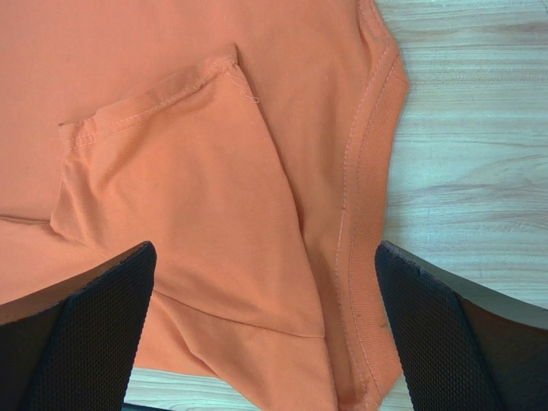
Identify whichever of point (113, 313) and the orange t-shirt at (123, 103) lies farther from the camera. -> The orange t-shirt at (123, 103).
